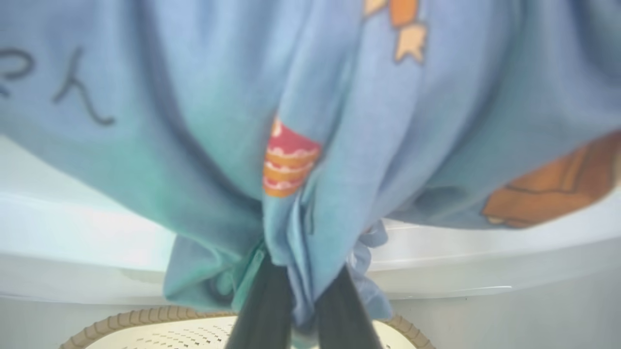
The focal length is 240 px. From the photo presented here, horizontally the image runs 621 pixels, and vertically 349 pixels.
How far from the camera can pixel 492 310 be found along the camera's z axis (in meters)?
0.314

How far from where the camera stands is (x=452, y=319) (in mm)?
303

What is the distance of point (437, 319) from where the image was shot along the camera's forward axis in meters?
0.302

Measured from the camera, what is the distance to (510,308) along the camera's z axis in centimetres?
31.8

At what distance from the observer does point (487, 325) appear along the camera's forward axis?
0.304 meters
